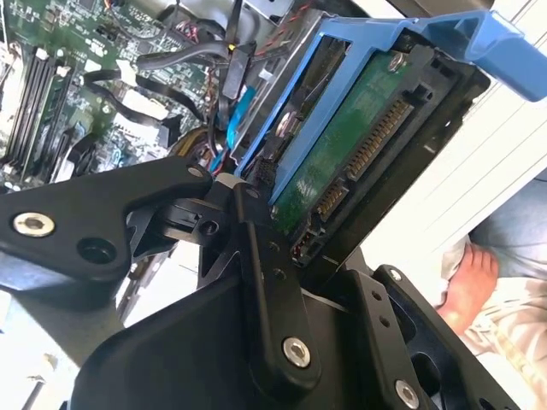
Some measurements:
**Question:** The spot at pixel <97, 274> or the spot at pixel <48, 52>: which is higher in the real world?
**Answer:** spot at pixel <97, 274>

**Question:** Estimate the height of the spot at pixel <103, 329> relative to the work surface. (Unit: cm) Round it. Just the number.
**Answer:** 32

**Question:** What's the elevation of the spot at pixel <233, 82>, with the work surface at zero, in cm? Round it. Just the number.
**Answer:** 20

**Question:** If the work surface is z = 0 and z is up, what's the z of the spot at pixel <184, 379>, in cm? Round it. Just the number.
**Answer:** 33

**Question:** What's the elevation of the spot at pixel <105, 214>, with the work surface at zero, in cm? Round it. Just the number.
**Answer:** 30

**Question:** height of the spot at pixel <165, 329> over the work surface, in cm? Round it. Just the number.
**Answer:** 32

